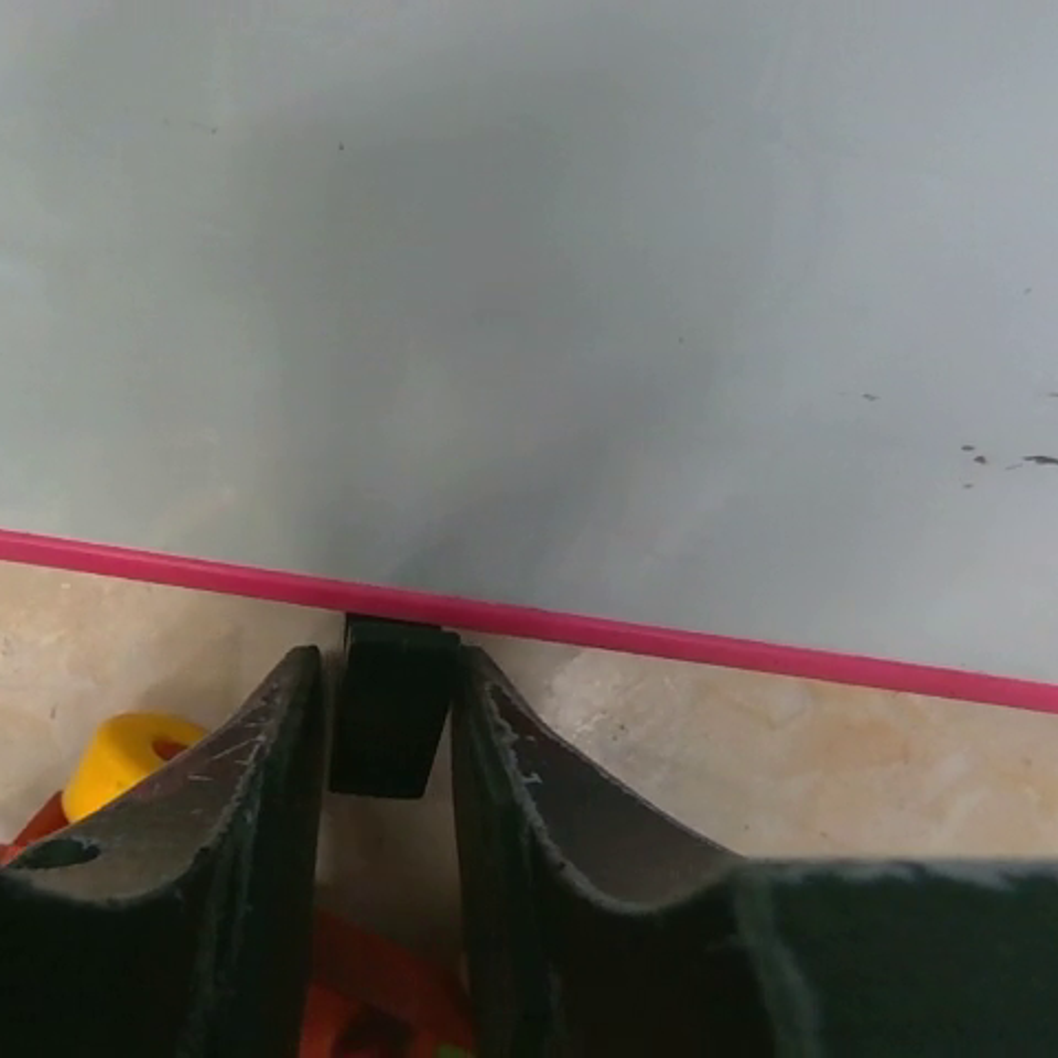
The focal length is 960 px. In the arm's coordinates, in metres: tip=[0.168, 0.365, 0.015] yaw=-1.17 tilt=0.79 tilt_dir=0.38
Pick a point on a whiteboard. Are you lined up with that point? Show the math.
Whiteboard: at (761, 329)
Going straight down, the gripper lands at: (389, 667)
Gap right in the image: about 0.053 m
Gap up in the image: about 0.051 m
Image right, in the arm's axes = (cos(yaw), sin(yaw)) = (cos(-1.17), sin(-1.17)) = (0.390, -0.921)
Image up, in the arm's axes = (-sin(yaw), cos(yaw)) = (0.921, 0.390)
Move = gap right * image right + gap up * image up = 0.053 * (0.390, -0.921) + 0.051 * (0.921, 0.390) = (0.068, -0.029) m
New position = tip + move = (0.168, 0.365) + (0.068, -0.029) = (0.236, 0.336) m
Distance to move = sqrt(0.068^2 + (-0.029)^2) = 0.074 m
Lined up (within 0.02 m)? 0.074 >= 0.02, so no
